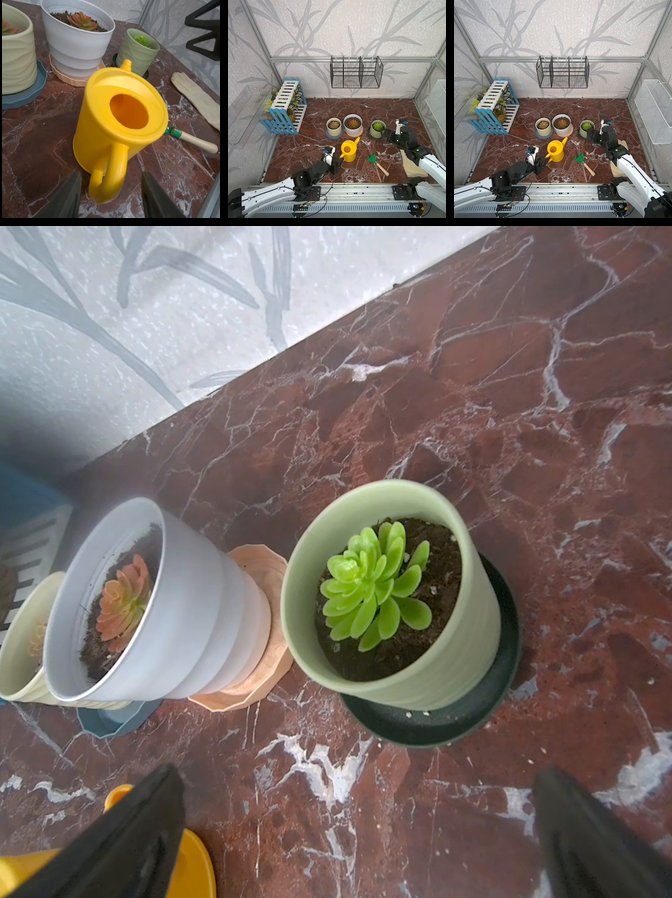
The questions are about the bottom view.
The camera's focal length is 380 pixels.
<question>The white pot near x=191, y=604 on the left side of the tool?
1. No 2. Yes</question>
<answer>2</answer>
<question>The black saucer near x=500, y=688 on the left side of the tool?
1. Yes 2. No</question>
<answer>2</answer>
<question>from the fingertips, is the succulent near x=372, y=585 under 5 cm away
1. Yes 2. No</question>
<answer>2</answer>
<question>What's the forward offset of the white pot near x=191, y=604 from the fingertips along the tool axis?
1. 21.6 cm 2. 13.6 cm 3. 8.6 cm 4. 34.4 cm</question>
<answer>2</answer>
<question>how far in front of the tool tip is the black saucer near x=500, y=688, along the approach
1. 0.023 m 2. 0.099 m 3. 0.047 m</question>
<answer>2</answer>
